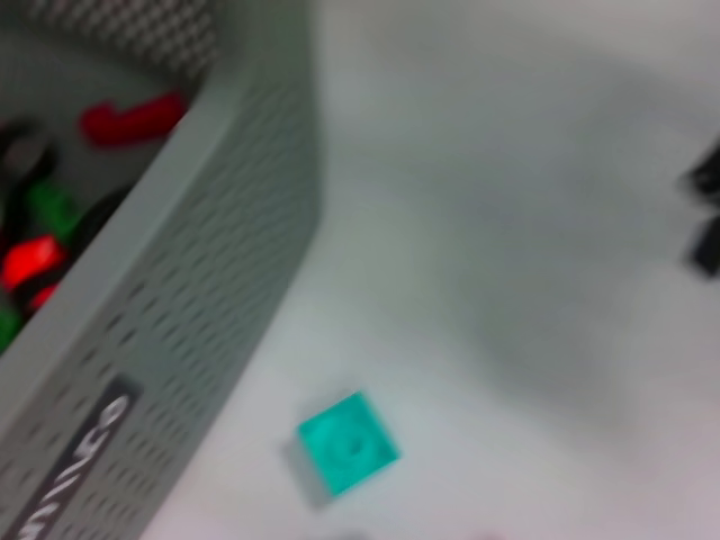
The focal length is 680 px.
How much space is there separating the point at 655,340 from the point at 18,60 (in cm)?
34.8

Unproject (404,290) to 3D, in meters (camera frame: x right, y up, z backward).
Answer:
(0.024, -0.008, -0.314)

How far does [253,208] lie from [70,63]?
0.683 feet

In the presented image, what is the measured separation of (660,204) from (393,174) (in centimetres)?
13.0

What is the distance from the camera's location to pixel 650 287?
31.5 centimetres

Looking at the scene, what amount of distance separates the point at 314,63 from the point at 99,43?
0.180m

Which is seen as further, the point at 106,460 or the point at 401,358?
the point at 401,358

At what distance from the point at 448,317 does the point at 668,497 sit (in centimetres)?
11.3

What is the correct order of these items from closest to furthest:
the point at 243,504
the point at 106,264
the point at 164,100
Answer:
the point at 106,264, the point at 243,504, the point at 164,100

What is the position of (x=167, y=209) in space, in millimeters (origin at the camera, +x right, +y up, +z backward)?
(-41, 14, -152)

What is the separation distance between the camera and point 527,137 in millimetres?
353

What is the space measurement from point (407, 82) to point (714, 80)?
16.4cm

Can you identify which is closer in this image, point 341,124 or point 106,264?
point 106,264

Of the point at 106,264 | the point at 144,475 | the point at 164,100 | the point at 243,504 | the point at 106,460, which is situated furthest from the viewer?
the point at 164,100

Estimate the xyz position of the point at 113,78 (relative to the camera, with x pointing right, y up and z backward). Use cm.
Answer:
(-12.6, 10.3, -36.4)

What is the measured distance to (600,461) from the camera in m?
0.282

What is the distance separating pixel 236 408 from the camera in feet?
0.954

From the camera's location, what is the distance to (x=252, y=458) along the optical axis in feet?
0.926

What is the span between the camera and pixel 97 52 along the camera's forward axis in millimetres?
358

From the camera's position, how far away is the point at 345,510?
0.898ft

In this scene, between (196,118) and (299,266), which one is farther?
(299,266)

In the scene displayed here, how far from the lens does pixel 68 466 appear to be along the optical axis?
0.582 feet

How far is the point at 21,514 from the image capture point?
167 millimetres
